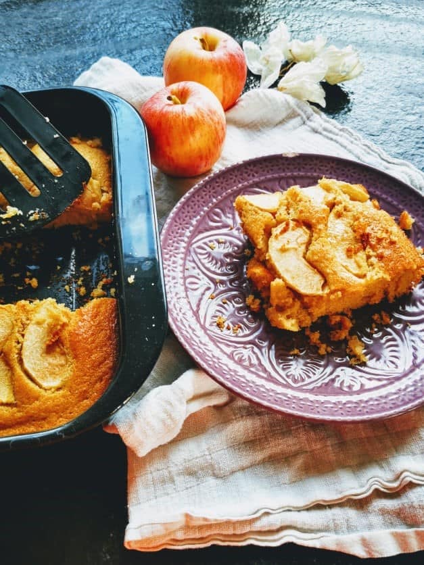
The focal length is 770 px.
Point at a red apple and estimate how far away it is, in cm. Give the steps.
Pixel: (184, 128)
Endpoints: (181, 82), (188, 176)
Span in the image = √((188 − 181)² + (176 − 82)²) = 94 px
Actual span ≈ 7.1 cm
Depth = focal length × actual span / span in the image = 770 × 7.1 / 94 = 58.2 cm
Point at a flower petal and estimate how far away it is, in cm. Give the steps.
Pixel: (305, 82)
Endpoints: (277, 86), (322, 79)
Span in the image = √((322 − 277)² + (86 − 79)²) = 46 px
Actual span ≈ 3.9 cm
Depth = focal length × actual span / span in the image = 770 × 3.9 / 46 = 65.3 cm
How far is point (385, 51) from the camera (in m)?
0.713
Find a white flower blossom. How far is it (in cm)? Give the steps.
Pixel: (268, 55)
Endpoints: (260, 86), (283, 22)
Span in the image = √((283 − 260)² + (86 − 22)²) = 68 px
Actual span ≈ 6.0 cm
Depth = focal length × actual span / span in the image = 770 × 6.0 / 68 = 67.9 cm
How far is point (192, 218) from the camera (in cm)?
55.4
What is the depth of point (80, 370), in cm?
46.5
